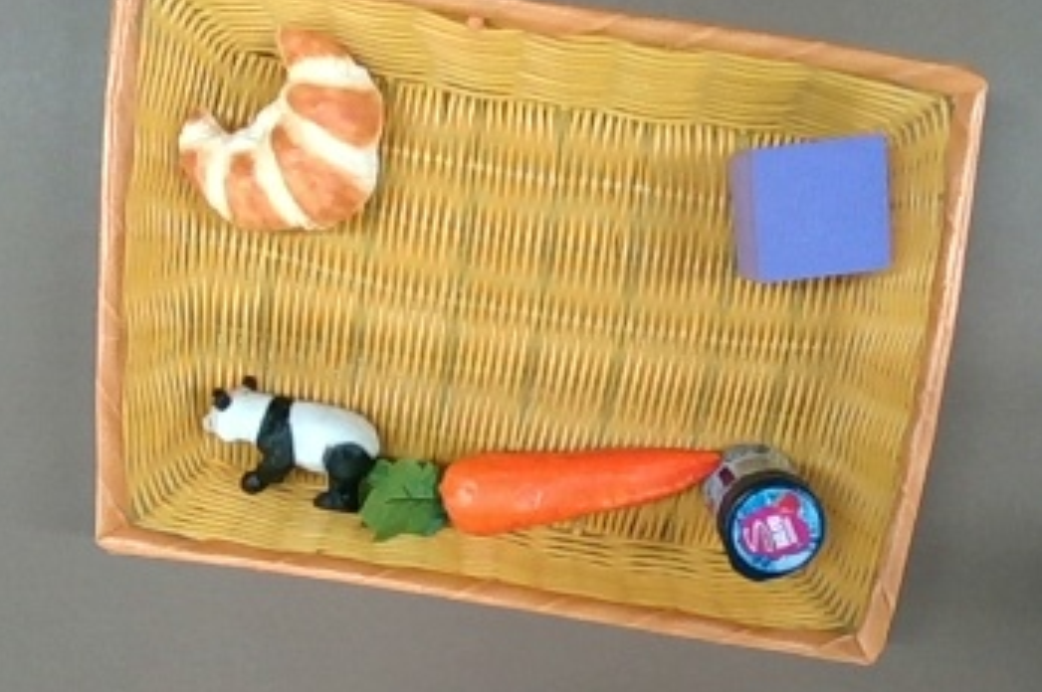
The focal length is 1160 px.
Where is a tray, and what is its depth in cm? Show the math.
Pixel: (541, 296)
Edges: (101, 243), (943, 367)
Size in pixels = sqrt((943 - 101)^2 + (367 - 243)^2) = 851 px
Actual size: about 39.7 cm
Depth = focal length * actual size / size in pixels = 1160 * 39.7 / 851 = 54.1 cm
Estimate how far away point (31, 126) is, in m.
0.589
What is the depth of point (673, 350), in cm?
60.1
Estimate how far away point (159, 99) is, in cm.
55.0
